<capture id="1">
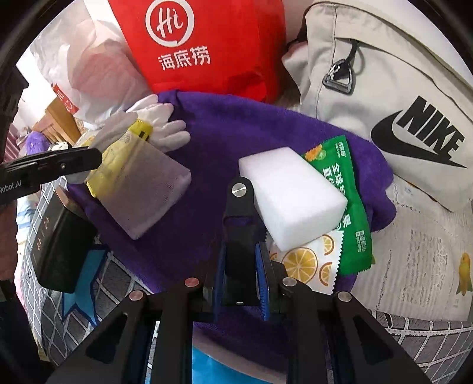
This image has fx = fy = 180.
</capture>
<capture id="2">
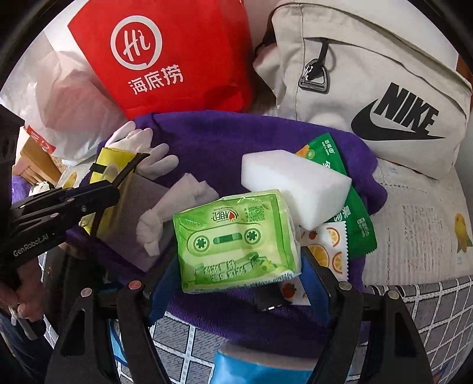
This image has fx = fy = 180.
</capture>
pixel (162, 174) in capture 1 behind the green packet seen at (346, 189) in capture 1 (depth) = 5.4 cm
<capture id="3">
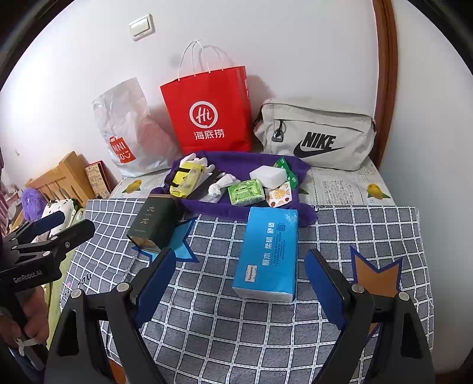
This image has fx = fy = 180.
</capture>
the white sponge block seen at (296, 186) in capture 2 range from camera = 11.7 cm
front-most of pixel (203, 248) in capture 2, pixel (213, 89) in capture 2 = pixel (203, 248) in capture 2
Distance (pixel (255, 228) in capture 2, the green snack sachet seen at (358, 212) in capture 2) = 8.1 cm
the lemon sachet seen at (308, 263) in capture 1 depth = 11.2 cm
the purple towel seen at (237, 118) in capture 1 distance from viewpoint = 20.8 cm
